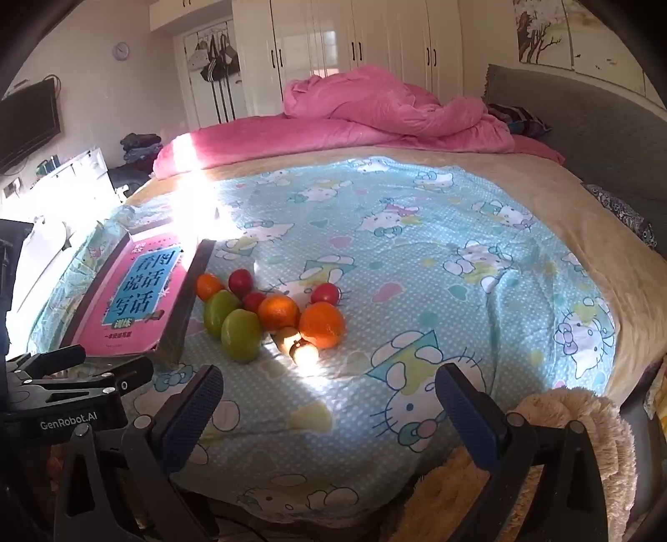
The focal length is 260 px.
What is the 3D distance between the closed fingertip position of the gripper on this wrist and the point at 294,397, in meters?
0.09

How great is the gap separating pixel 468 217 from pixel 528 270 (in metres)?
0.15

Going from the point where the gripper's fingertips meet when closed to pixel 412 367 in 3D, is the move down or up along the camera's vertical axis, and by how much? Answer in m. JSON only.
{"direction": "down", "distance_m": 0.028}

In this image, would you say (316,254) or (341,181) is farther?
(341,181)

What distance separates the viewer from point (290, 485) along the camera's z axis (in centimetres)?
18.1

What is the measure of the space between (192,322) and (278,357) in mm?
126

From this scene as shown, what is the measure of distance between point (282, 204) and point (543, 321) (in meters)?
0.46

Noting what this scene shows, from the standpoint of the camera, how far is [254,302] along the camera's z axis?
26.6 cm

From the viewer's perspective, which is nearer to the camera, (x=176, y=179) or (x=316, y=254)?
(x=316, y=254)

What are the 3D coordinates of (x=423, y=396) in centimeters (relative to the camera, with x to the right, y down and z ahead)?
(7.7, 8.6, 18.9)

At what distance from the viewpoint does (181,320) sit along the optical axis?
25.4 centimetres

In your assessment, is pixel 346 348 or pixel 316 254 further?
pixel 316 254

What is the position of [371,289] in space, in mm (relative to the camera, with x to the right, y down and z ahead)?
(45, -3, 282)

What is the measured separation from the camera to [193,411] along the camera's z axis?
77 millimetres

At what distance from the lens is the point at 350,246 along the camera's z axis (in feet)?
1.13

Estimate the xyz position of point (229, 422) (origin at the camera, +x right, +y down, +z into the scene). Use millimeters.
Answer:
(-87, 112, 188)

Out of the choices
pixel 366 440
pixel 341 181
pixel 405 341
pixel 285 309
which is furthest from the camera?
pixel 341 181

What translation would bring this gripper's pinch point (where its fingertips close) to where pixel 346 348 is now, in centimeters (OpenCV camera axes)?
(1.3, 1.5, 10.0)

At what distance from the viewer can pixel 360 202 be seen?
435 mm

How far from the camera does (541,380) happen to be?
0.17 metres

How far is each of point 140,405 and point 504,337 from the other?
0.39 meters

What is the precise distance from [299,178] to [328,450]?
54.4 centimetres

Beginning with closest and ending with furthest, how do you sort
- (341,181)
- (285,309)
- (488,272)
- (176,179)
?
(285,309)
(488,272)
(341,181)
(176,179)

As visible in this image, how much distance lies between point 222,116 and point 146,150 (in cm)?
148.7

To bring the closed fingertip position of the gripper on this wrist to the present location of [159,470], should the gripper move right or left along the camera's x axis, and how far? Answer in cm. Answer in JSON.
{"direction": "left", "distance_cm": 4.6}

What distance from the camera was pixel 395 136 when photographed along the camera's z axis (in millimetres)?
724

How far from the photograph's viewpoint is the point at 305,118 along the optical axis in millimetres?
806
